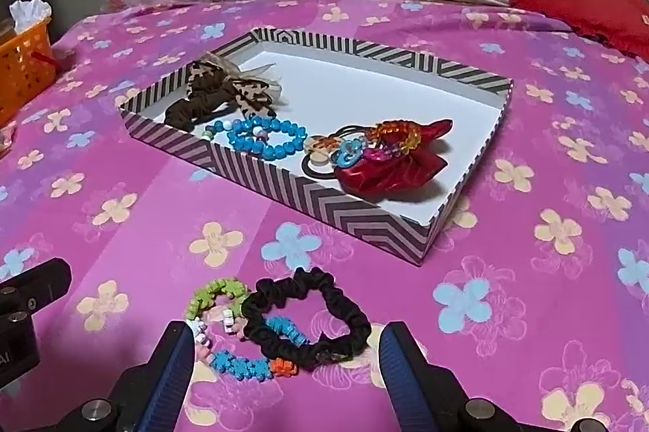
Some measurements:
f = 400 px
Next, the distance between the black scrunchie at pixel (271, 294) and the striped box at pixel (405, 238). No need to be exact. Don't use digits.
Answer: Eight centimetres.
I'm wondering whether the black scrunchie at pixel (271, 294) is less wide than 5 centimetres. Write 1 for yes and 0 for no.
Answer: 0
What distance separates the black scrunchie at pixel (271, 294) from the camera? No need to be exact. Don't use digits.
Answer: Twenty-three centimetres.
